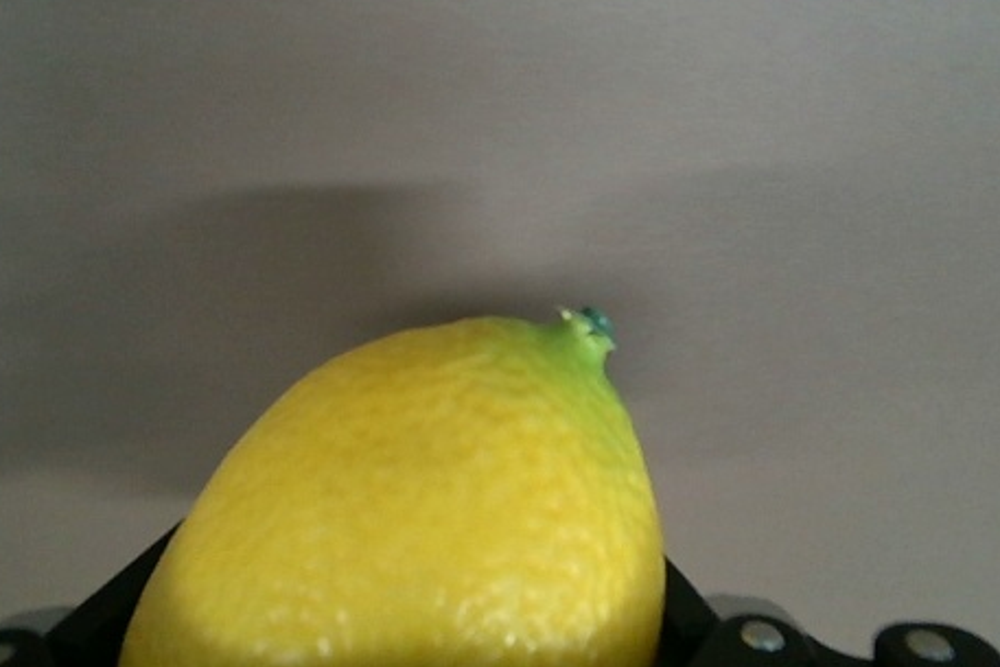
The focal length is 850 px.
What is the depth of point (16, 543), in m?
0.195
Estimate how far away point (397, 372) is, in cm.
12.4
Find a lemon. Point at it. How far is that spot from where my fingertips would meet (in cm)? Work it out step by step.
Where the fingertips would meet: pixel (407, 523), depth ≈ 16.4 cm
Lemon: pixel (421, 552), depth ≈ 10.2 cm
Forward = object depth - fingertip depth = 10.2 - 16.4 = -6.2 cm
Right of the fingertips ≈ 0.6 cm
Down from the fingertips ≈ -1.9 cm
Straight-line distance = √(forward² + right² + down²) = √((-6.2)² + 0.6² + (-1.9)²) = 6.5 cm
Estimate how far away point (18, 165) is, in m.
0.161
